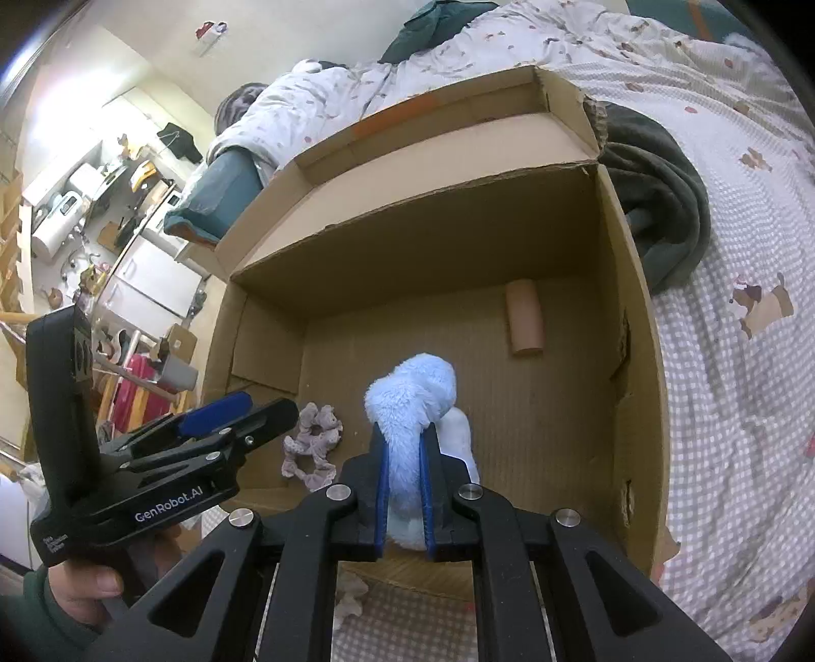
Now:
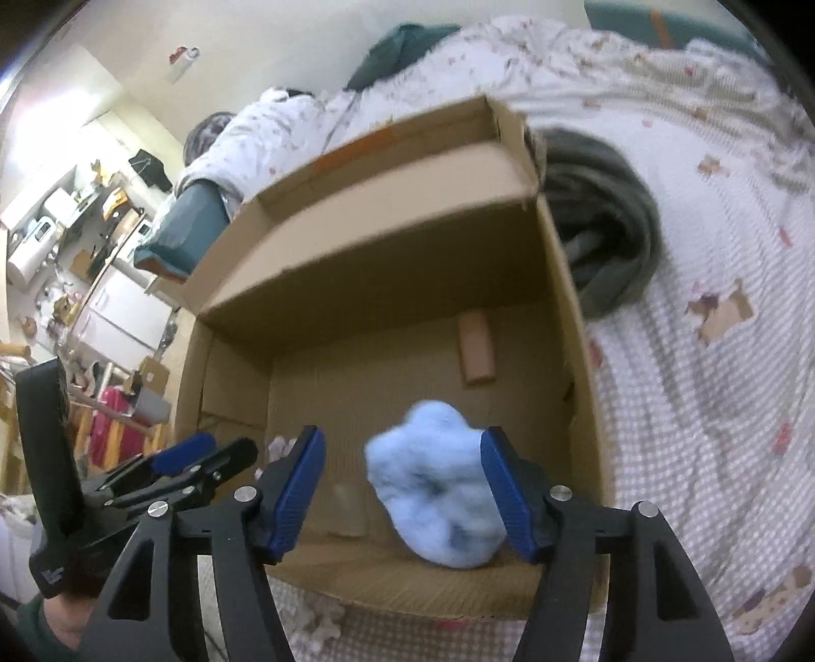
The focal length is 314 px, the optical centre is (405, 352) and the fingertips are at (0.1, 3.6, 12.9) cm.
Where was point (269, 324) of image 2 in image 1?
[306, 286]
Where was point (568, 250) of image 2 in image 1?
[628, 220]
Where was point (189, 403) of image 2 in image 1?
[219, 366]
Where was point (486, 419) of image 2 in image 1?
[531, 394]
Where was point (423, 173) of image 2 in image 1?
[470, 140]
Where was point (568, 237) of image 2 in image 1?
[626, 209]
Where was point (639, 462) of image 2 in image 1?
[680, 450]
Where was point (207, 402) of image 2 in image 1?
[237, 365]
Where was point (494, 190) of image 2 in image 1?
[549, 156]
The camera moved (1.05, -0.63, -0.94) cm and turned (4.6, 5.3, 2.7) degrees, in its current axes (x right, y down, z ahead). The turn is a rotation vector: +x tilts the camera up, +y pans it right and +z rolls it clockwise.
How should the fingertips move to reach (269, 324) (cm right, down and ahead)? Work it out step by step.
Same point in image 1: (306, 286)
Lens distortion: small
Without the rotation = (306, 286) rotated by (-4.6, -5.3, -2.7) degrees = (272, 316)
Parallax in y = 316 − 324 = -8 px, too small to triangulate
Depth ≈ 25.4 cm
Right of the camera ≈ -11.8 cm
Down from the camera ≈ -2.5 cm
From the fingertips = (right, down, depth) − fingertips = (-11.8, -2.5, 25.4) − (0.1, 3.6, 12.9) = (-11.9, -6.1, 12.5) cm
If I closed now, would that point be between the fingertips? no
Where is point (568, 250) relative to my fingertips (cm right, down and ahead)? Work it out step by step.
Same point in image 1: (628, 220)
Lens distortion: too large to triangulate
Depth ≈ 20.2 cm
Right of the camera ≈ 12.1 cm
Down from the camera ≈ -7.6 cm
From the fingertips = (right, down, depth) − fingertips = (12.1, -7.6, 20.2) − (0.1, 3.6, 12.9) = (12.0, -11.2, 7.3) cm
If I closed now, would that point be between the fingertips? no
